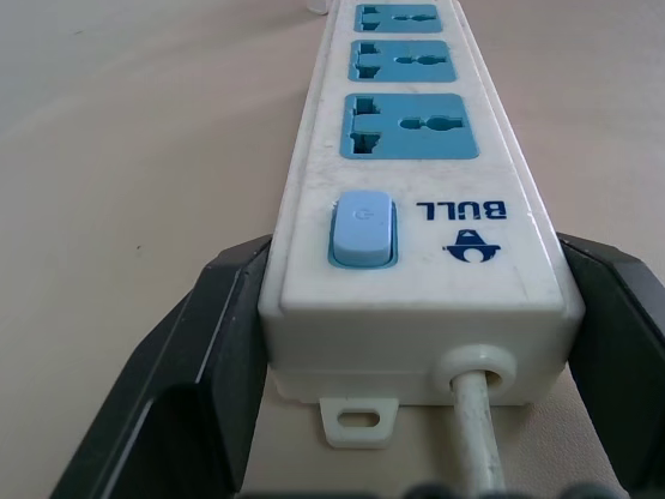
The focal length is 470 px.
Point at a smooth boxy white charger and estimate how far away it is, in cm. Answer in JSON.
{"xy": [418, 286], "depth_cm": 7.9}
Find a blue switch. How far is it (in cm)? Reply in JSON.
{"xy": [362, 223], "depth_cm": 8.5}
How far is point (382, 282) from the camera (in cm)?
8.0
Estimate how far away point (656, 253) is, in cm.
13.0
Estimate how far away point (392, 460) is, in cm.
9.2
